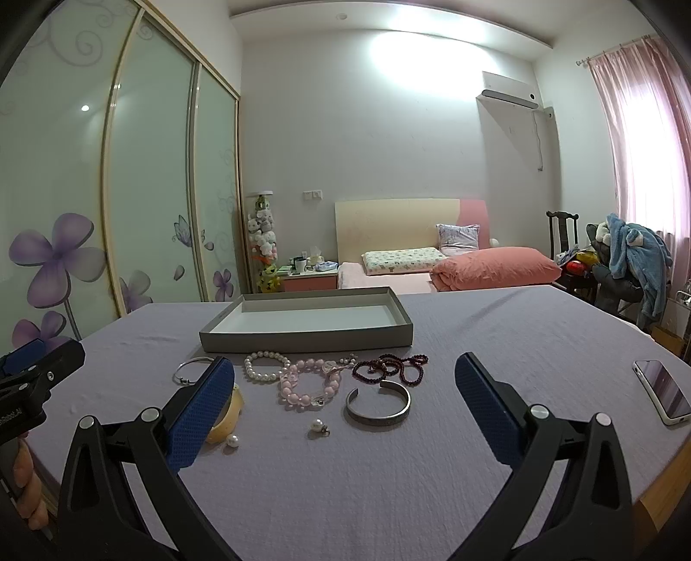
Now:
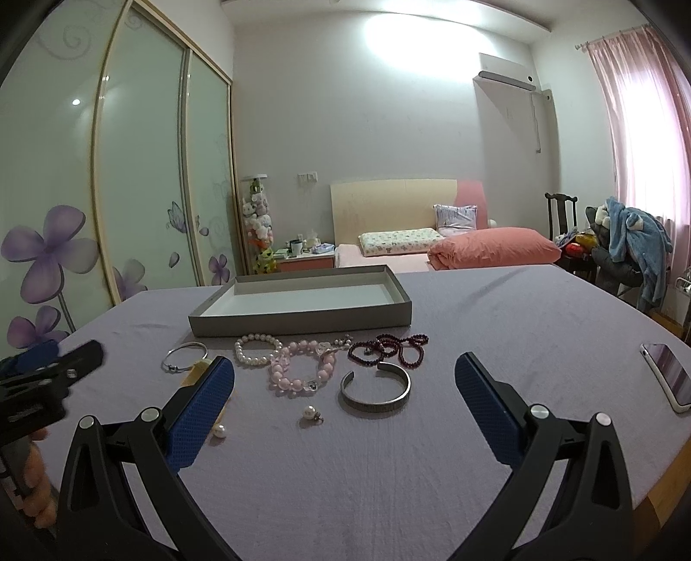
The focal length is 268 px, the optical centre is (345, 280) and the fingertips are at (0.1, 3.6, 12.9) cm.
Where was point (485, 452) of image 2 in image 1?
[480, 461]
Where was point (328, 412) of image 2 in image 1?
[334, 425]
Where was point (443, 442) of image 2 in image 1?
[440, 453]
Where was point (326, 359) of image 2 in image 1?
[332, 377]
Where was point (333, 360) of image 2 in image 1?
[339, 378]
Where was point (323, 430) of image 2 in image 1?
[329, 441]
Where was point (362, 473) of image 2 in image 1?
[365, 480]
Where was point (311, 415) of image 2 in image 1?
[319, 428]
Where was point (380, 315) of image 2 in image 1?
[383, 336]
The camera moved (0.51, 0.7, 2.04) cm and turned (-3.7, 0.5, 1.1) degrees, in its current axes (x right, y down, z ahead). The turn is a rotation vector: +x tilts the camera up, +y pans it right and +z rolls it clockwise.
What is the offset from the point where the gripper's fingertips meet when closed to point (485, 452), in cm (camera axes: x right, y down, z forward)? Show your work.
Same point in image 1: (480, 461)
Lens distortion: too large to triangulate
Depth by eye ≈ 14.7 cm
Right of the camera ≈ 10.4 cm
Down from the camera ≈ 12.8 cm
Offset = (right, down, depth) - fingertips = (10.4, 12.8, 14.7) - (0.1, 3.6, 12.9) = (10.3, 9.2, 1.8) cm
If I closed now, would that point be between the fingertips? no
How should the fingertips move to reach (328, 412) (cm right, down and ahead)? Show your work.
Same point in image 1: (334, 425)
Lens distortion: too large to triangulate
Depth by eye ≈ 21.4 cm
Right of the camera ≈ -1.5 cm
Down from the camera ≈ 11.6 cm
Offset = (right, down, depth) - fingertips = (-1.5, 11.6, 21.4) - (0.1, 3.6, 12.9) = (-1.6, 8.0, 8.5) cm
If I closed now, would that point be between the fingertips? no
